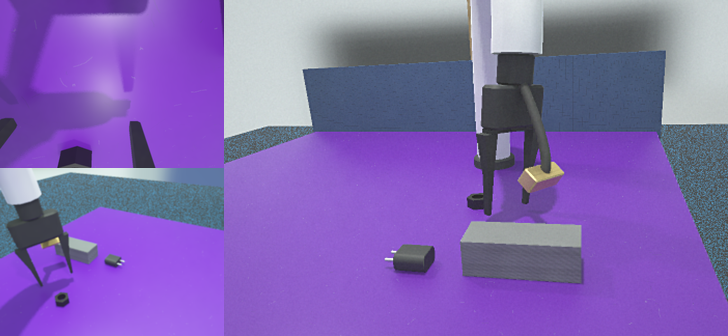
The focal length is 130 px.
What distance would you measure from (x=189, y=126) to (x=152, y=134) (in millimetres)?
39

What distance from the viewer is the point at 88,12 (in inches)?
2.65

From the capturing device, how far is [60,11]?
0.066 m

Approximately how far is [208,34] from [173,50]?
0.073 feet

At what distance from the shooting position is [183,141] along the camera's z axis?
0.489 feet

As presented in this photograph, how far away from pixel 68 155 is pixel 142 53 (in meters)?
0.119

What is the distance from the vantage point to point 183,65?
0.091m

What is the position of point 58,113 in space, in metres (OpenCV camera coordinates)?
(-0.044, 0.024, 0.106)

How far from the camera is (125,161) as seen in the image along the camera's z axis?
0.540ft

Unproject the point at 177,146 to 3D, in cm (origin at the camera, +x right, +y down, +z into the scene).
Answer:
(7.8, 7.4, 15.4)

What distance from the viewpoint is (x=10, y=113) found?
102mm

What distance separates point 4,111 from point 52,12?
8.5cm

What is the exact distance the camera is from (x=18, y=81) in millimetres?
87

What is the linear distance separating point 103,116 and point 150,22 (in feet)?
0.262

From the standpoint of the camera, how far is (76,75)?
0.088 metres

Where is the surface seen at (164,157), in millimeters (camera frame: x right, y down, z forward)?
(67, 95, 168)

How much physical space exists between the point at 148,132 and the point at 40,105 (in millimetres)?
103

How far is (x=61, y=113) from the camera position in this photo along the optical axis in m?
0.107
